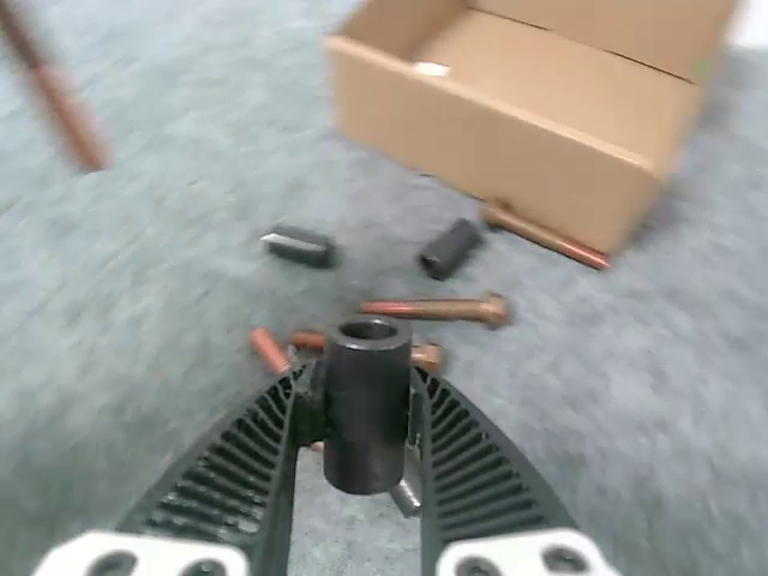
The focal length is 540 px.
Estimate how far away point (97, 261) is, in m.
0.30
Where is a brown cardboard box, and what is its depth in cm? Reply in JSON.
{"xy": [547, 123], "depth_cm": 25.9}
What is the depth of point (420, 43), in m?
0.40
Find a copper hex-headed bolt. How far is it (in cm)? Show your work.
Position in the image: (492, 311)
Edge pixels: (359, 310), (508, 310)
Span in pixels = 508 - 359 = 149 px
Actual span ≈ 7.5 cm
Distance = focal length × actual span / span in pixels = 540 × 7.5 / 149 = 27.2 cm
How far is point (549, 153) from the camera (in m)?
0.27
